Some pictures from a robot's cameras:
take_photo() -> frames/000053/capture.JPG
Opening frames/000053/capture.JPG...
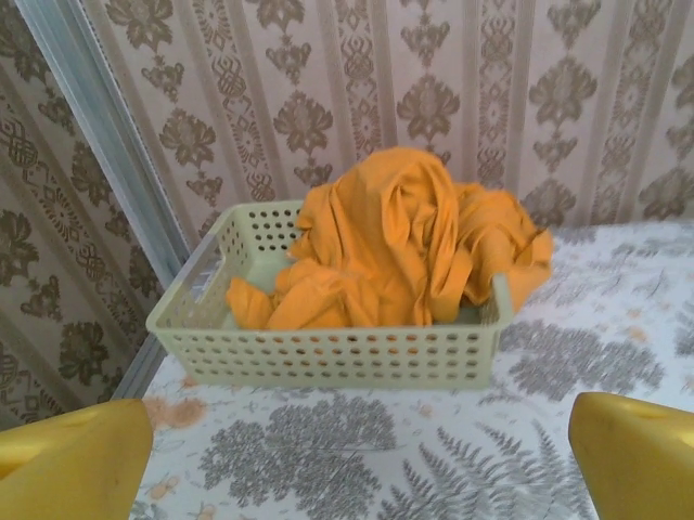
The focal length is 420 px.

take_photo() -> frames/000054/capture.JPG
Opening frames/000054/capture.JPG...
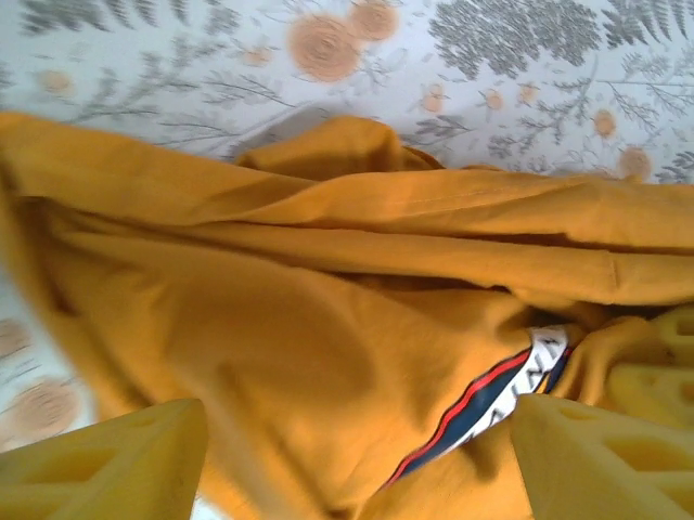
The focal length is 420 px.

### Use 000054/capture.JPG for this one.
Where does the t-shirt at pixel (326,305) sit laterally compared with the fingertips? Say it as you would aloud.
eleven millimetres left

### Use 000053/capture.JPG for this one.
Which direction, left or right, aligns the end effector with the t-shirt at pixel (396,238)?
right

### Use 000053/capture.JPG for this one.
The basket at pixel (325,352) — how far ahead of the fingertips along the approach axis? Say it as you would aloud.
two hundred one millimetres

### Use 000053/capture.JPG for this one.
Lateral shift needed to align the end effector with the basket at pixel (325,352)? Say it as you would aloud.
twenty-two millimetres left

